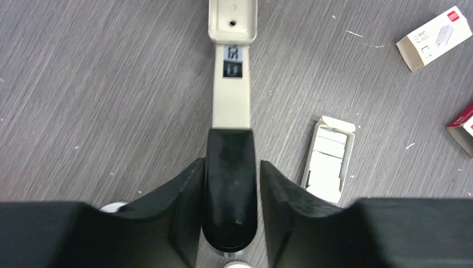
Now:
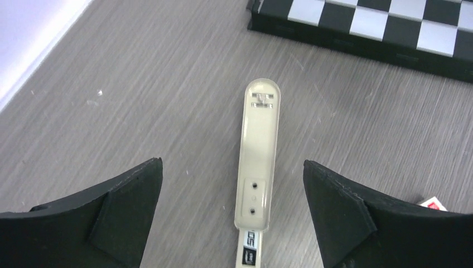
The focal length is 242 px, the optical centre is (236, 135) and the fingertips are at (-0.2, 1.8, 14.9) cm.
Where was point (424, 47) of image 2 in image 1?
out of view
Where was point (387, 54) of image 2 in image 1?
out of view
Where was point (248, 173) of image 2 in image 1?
out of view
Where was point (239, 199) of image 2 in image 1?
[213, 8]
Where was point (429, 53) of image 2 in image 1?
out of view
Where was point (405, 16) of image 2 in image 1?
out of view
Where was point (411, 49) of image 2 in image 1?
out of view
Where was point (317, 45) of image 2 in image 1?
out of view
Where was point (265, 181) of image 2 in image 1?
out of view
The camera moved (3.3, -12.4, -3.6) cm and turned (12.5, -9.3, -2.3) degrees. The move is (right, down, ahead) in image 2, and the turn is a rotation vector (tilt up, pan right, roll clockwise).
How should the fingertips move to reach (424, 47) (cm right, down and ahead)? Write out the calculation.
Match in image 1: out of view, so can't triangulate
Depth by eye ≈ 25.4 cm
Right of the camera ≈ 20.0 cm
Down from the camera ≈ -9.4 cm
From the fingertips = (right, down, depth) - fingertips = (20.0, -9.4, 25.4) - (-0.2, 1.8, 14.9) = (20.2, -11.2, 10.5) cm
Would closing now pinch that exact spot? no
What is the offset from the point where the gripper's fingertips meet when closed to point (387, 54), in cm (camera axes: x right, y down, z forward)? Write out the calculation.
Match in image 1: out of view, so can't triangulate
Depth by eye ≈ 27.8 cm
Right of the camera ≈ 17.6 cm
Down from the camera ≈ -9.4 cm
From the fingertips = (right, down, depth) - fingertips = (17.6, -9.4, 27.8) - (-0.2, 1.8, 14.9) = (17.8, -11.2, 12.9) cm
Would closing now pinch that exact spot? no
